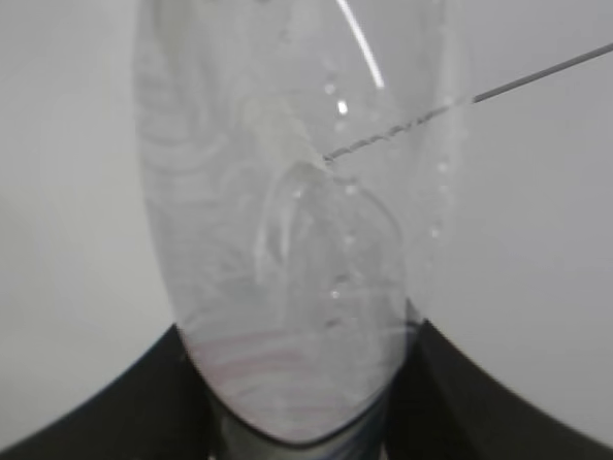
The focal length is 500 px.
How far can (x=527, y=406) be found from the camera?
74 mm

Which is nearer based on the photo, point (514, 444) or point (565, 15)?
point (514, 444)

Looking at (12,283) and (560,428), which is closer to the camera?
(560,428)

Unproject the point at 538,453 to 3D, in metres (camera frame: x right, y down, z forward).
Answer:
(0.027, 0.026, 0.061)

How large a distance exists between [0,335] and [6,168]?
132 mm

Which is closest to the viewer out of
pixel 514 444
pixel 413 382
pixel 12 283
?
pixel 514 444

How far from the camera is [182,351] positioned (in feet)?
0.295

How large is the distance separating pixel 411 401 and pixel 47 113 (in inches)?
16.11

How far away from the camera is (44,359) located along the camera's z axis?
1.123 feet

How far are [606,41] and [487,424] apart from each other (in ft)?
1.170

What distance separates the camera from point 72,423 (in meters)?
0.070

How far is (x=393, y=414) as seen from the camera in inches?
3.91

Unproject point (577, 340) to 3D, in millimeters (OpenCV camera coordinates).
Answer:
(185, 76, 352)

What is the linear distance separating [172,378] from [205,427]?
0.022 metres

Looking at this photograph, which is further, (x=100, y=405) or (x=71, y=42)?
(x=71, y=42)

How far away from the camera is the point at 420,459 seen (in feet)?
0.270

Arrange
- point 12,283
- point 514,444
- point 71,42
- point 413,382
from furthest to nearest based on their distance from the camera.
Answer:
point 71,42, point 12,283, point 413,382, point 514,444

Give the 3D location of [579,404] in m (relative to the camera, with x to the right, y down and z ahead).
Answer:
(0.186, 0.119, 0.353)

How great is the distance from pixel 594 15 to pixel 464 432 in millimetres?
364

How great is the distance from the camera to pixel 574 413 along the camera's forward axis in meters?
0.354

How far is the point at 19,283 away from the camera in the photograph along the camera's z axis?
1.136ft

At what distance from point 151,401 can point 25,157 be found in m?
0.385

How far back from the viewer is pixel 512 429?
0.221 ft
